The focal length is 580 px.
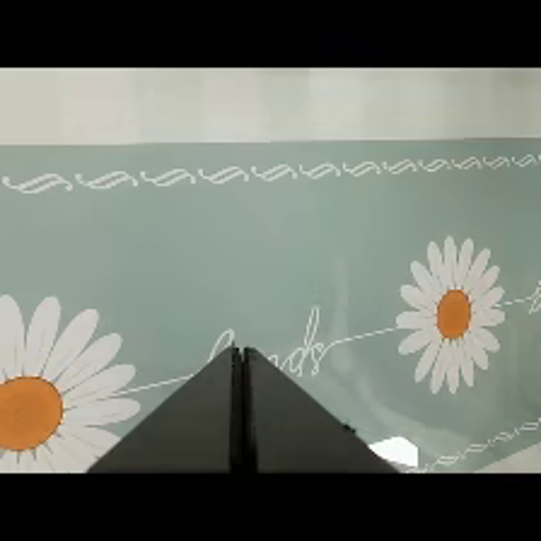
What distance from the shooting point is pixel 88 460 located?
0.312 meters

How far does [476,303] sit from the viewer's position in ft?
1.520

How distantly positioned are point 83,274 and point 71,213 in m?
0.032

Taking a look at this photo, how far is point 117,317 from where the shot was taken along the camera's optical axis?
31.3 cm

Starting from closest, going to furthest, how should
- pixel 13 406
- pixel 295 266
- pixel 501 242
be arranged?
pixel 13 406, pixel 295 266, pixel 501 242

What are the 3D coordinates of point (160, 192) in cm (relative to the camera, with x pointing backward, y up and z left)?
(-32.2, 4.9, 5.1)

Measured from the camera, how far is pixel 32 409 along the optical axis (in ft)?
0.964

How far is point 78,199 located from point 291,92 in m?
0.149

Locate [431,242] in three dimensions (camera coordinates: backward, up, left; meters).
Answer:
(-0.433, 0.028, -0.133)

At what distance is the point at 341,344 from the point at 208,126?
0.554 ft

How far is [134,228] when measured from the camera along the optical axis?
1.035 feet

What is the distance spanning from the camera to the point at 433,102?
423mm

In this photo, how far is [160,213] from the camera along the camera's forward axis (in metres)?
0.323

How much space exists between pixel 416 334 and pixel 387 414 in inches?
2.46

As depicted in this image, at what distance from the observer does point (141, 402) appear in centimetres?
32.4

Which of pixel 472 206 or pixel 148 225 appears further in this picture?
pixel 472 206

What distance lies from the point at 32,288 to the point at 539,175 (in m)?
0.417

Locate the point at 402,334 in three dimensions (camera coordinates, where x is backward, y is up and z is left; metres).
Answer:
(-0.423, -0.040, -0.109)

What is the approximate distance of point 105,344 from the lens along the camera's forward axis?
310 mm

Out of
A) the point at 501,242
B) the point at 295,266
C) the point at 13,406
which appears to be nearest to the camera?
the point at 13,406

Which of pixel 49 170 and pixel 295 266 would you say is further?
pixel 295 266

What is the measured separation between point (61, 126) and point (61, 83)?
0.071 feet

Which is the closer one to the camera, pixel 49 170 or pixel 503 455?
pixel 49 170
